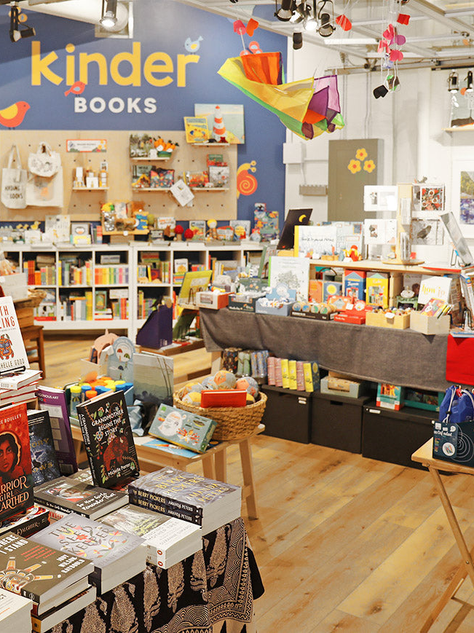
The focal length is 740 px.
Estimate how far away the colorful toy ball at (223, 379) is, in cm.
357.2
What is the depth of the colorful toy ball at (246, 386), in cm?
357.2
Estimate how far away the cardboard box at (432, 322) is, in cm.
474.6
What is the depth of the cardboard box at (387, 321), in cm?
493.0
